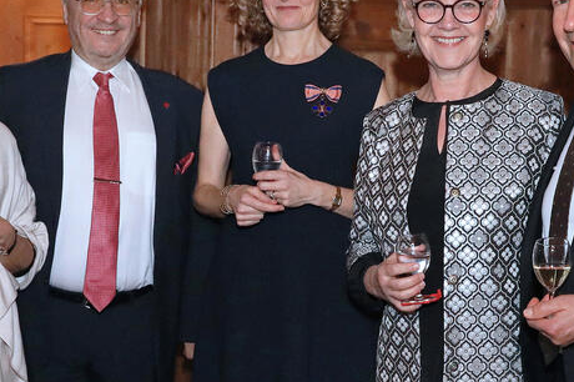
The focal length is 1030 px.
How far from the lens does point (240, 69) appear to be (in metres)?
2.89

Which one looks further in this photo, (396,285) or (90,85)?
(90,85)

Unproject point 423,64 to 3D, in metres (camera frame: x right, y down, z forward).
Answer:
(0.51, -0.48, 4.04)

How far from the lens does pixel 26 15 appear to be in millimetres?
7442

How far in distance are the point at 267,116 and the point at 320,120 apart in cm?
14

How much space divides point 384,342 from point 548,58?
1859 mm

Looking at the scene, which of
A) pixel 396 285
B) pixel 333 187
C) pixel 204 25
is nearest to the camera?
pixel 396 285

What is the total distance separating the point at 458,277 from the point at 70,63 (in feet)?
4.35

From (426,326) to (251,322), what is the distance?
0.55m

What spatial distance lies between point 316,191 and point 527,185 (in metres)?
0.52

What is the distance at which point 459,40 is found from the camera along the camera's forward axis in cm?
244

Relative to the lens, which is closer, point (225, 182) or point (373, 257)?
point (373, 257)

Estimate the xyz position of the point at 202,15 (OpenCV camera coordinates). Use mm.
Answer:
(-310, -637, 3787)

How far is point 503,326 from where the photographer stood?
2332 millimetres

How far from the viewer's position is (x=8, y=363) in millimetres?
2543

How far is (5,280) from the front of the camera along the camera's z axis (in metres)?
2.55

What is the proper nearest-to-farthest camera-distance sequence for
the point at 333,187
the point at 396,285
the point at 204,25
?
the point at 396,285, the point at 333,187, the point at 204,25

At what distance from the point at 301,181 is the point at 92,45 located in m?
0.79

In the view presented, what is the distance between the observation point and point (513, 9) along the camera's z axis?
4048 mm

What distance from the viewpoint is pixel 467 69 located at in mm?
2488

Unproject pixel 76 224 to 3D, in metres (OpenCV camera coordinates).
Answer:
(-0.59, 0.09, 2.87)

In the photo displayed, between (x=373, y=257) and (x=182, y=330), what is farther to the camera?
(x=182, y=330)

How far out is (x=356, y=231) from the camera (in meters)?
2.62
